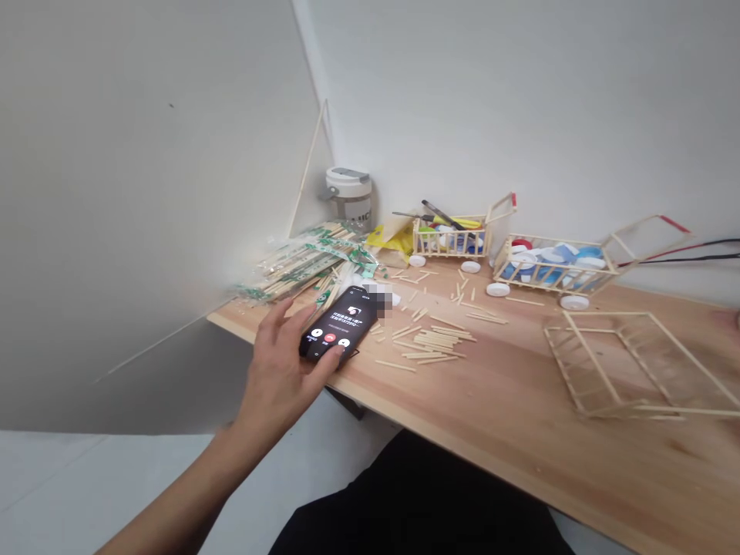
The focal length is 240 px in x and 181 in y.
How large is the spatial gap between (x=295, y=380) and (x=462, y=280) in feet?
1.060

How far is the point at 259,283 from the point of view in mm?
394

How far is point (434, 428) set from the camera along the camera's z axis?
0.244m

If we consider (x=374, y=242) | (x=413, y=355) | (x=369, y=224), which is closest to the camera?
(x=413, y=355)

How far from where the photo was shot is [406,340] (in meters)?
0.330

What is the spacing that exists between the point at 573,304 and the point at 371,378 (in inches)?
12.34

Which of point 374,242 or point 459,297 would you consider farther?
point 374,242

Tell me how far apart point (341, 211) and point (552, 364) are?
1.640 feet

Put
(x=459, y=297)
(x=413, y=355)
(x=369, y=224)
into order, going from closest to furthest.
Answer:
1. (x=413, y=355)
2. (x=459, y=297)
3. (x=369, y=224)

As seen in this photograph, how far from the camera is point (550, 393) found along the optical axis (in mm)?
260

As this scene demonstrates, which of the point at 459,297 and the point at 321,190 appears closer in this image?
the point at 459,297

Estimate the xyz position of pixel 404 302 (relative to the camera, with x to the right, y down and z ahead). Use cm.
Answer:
(5.6, 5.3, 38.6)

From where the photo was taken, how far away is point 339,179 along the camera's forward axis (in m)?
0.419

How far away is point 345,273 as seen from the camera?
0.432 m

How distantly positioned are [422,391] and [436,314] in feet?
0.450

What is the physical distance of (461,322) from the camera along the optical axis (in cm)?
34.5

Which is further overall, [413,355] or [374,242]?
[374,242]

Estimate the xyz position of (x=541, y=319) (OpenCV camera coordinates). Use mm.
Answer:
(246, 79, 337)

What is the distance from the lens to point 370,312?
365 millimetres

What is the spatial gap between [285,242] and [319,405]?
2.093 ft

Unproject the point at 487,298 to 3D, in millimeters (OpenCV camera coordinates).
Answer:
(187, 44, 378)

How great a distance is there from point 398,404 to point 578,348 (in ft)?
0.697

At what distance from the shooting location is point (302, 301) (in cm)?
41.8
